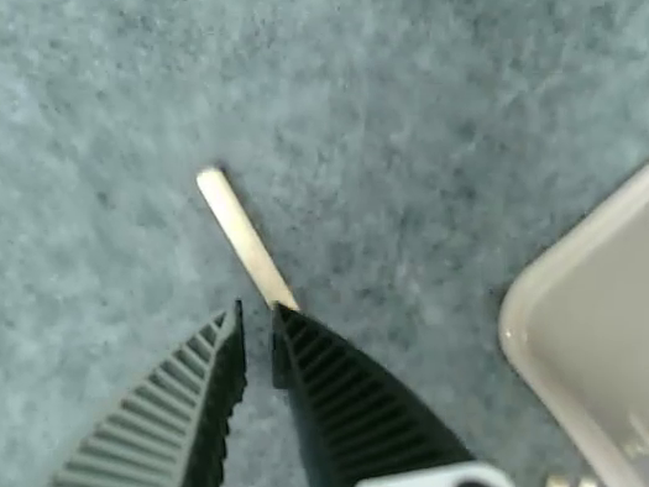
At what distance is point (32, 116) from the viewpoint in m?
0.113

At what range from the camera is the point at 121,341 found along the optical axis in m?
0.126

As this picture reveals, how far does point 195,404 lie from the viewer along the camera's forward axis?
0.311 feet

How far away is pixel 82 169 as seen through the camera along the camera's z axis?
11.7 cm

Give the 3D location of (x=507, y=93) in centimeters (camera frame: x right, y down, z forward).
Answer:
(4.2, -3.5, 13.2)

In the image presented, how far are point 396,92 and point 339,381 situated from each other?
0.066 m

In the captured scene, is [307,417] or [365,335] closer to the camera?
[307,417]

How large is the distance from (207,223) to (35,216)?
3.6 centimetres

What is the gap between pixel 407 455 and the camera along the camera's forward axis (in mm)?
83

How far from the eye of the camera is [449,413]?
5.80 inches

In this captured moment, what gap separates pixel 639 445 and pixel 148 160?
112mm

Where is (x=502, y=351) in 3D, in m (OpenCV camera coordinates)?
(0.046, 0.028, 0.147)

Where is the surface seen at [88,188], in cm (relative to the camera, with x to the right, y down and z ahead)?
(-5.0, -1.2, 11.8)

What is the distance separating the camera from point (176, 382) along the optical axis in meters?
0.100

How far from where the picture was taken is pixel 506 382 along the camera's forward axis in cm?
14.9

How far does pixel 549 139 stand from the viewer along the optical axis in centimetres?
13.6

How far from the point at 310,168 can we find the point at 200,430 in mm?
62

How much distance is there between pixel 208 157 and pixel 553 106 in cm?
8.2

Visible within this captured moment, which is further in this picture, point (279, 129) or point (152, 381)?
point (279, 129)

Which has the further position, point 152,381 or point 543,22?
point 543,22

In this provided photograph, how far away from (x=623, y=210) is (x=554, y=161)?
21 millimetres
